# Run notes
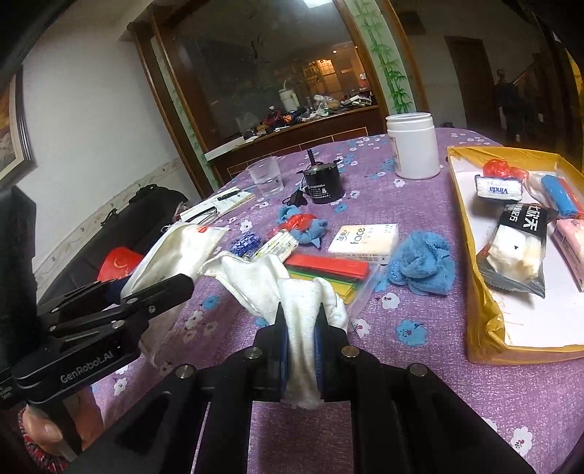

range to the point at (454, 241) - 0.182 m
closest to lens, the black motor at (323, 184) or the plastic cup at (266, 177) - the black motor
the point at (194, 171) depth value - 1.617 m
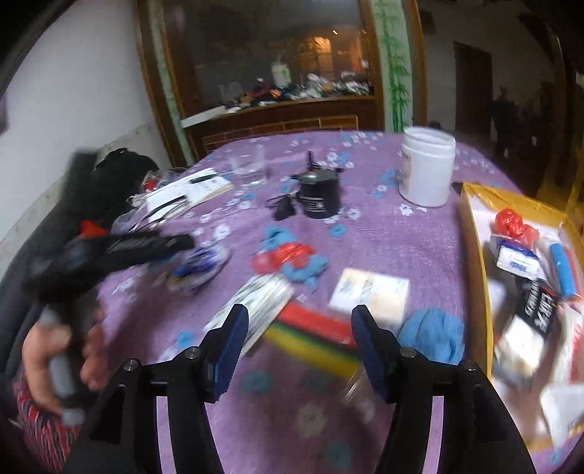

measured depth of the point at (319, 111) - 1.020 m
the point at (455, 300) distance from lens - 0.175 m
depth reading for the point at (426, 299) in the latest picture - 0.188 m
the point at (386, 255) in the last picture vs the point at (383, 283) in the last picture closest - the point at (383, 283) in the last picture
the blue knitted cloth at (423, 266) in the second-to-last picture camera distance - 0.143 m
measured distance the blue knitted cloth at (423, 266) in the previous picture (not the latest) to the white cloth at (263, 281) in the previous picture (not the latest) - 0.112 m
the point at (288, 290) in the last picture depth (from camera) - 0.182 m
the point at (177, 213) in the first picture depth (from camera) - 1.261 m
